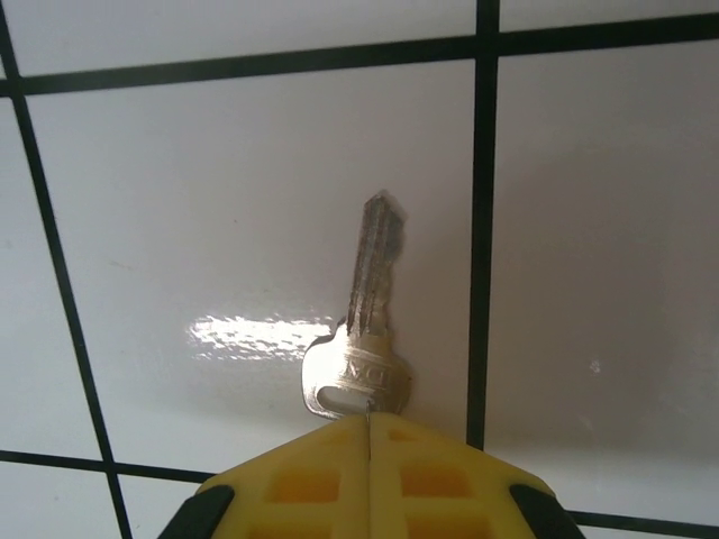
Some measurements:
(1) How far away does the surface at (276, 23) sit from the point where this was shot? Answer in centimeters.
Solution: 8 centimeters
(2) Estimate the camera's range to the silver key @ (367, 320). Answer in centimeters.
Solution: 10 centimeters
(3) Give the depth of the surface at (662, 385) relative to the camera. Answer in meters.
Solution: 0.09 meters
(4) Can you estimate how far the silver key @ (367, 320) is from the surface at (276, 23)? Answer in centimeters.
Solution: 6 centimeters
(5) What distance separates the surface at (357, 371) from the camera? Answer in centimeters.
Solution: 10 centimeters
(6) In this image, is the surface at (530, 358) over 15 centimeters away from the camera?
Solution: no
